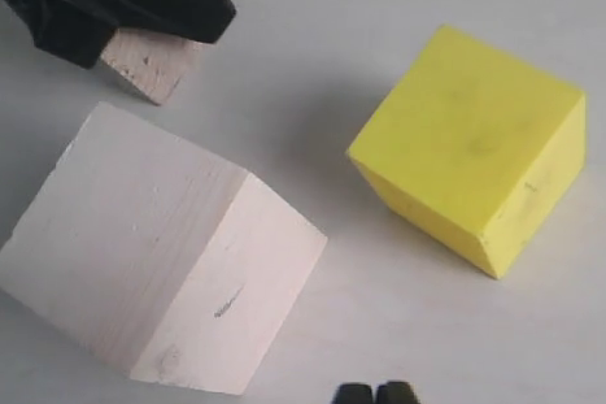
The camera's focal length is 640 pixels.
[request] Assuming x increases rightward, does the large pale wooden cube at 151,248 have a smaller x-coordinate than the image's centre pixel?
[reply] yes
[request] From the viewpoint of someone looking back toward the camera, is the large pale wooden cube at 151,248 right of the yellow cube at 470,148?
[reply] yes
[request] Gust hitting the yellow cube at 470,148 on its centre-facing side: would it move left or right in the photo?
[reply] right
